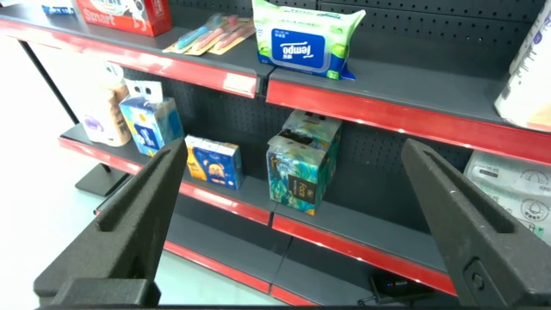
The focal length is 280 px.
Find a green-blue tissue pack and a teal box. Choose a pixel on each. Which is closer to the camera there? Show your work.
Green-blue tissue pack: at (303, 35), depth ≈ 43.8 cm
Teal box: at (151, 119), depth ≈ 73.9 cm
Depths: 43.8 < 73.9
Answer: green-blue tissue pack
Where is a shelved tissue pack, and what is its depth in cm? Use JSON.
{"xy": [513, 180], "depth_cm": 58.9}
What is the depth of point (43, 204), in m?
1.191
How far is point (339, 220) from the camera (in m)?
0.709
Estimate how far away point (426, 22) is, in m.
0.559
